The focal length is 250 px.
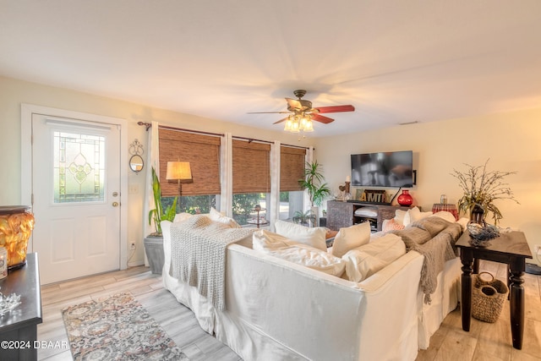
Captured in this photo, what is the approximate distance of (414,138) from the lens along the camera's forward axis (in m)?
4.63

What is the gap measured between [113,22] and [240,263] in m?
1.85

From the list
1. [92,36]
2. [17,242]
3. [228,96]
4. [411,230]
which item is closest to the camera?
[17,242]

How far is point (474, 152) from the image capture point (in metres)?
4.05

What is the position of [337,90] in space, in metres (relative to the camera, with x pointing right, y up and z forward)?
(0.75, 1.01, 2.85)

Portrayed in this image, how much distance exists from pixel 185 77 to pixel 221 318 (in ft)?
7.47

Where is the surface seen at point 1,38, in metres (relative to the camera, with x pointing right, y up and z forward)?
(-2.01, 1.06, 1.90)

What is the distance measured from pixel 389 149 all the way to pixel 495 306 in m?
3.23

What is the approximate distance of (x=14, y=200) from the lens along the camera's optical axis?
9.12 ft

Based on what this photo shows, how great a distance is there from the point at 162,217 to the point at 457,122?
4771 millimetres

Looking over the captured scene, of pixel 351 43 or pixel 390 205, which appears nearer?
pixel 351 43

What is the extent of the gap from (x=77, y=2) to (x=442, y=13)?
7.25ft

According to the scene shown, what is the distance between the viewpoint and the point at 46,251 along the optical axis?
117 inches

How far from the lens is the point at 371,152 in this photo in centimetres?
520

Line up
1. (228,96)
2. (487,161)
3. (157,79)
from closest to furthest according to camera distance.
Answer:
(157,79), (228,96), (487,161)

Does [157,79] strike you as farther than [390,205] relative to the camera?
No

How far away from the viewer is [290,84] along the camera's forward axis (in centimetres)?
271

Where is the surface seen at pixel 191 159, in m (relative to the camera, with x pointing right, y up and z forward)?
(-1.27, 0.34, 4.11)

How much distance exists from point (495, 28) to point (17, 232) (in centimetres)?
292

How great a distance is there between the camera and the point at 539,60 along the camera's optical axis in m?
2.14

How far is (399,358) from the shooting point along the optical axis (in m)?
1.55

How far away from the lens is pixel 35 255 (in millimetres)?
1298

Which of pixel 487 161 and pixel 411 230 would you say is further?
pixel 487 161
